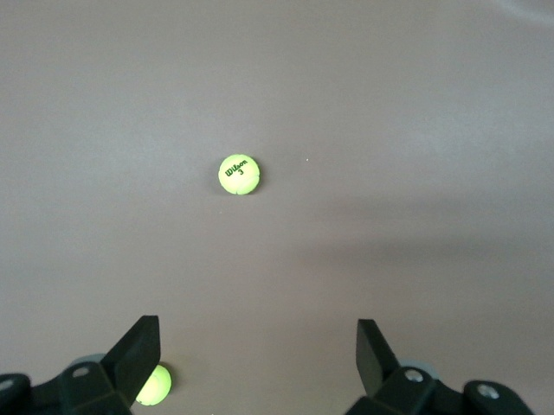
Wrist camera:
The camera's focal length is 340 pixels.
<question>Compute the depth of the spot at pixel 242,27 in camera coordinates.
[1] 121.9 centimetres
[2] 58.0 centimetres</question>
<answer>2</answer>
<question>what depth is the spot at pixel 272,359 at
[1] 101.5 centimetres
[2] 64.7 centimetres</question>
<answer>2</answer>
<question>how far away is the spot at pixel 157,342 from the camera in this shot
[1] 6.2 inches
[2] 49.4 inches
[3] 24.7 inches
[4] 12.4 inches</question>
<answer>1</answer>
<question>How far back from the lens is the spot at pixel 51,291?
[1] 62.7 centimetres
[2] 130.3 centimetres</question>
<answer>1</answer>
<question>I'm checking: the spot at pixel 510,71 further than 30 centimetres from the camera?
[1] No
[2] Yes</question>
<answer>2</answer>
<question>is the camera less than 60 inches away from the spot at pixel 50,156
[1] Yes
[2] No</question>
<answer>1</answer>
